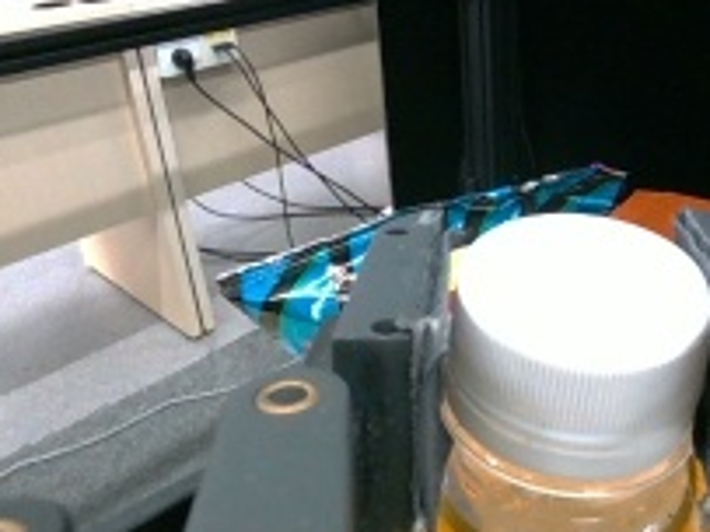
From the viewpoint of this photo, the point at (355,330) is 3.1 inches away.
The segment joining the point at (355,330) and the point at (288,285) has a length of 8.9 inches.
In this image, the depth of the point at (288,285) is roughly 11.9 inches.
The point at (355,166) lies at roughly 82.8 inches from the camera.
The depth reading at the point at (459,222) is 12.4 inches.
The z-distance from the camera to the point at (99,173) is 60.5 inches.
